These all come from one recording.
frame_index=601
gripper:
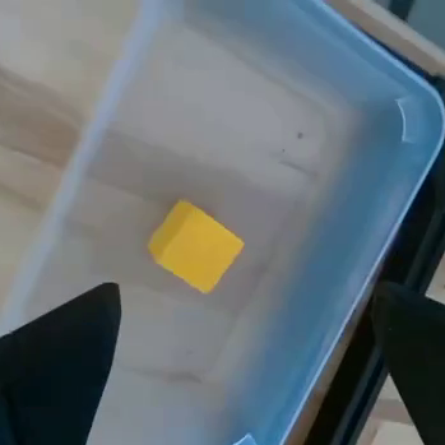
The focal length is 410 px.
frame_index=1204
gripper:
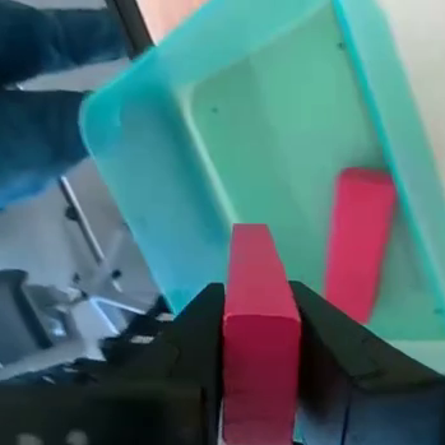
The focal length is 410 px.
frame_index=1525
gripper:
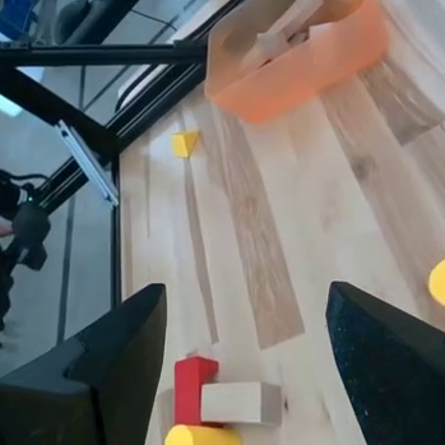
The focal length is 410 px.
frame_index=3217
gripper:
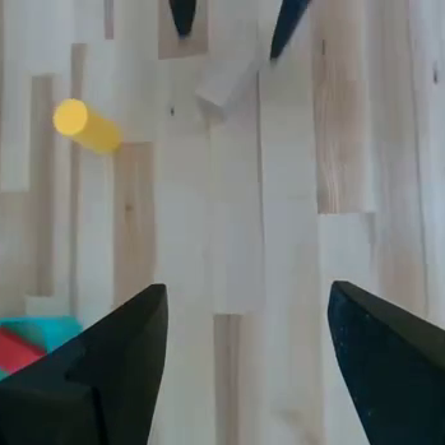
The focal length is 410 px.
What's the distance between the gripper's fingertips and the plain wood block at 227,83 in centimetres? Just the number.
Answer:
29.0
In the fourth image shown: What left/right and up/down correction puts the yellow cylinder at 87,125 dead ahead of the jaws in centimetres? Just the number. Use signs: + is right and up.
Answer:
(-10.4, 2.2)
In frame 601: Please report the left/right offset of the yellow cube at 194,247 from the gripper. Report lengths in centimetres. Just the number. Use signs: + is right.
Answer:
-1.7
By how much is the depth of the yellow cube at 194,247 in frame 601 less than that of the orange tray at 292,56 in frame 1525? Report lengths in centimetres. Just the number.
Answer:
21.3
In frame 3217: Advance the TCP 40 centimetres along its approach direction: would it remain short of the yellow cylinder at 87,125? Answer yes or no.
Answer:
no
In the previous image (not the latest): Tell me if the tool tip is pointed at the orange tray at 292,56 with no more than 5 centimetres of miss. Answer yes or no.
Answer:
no
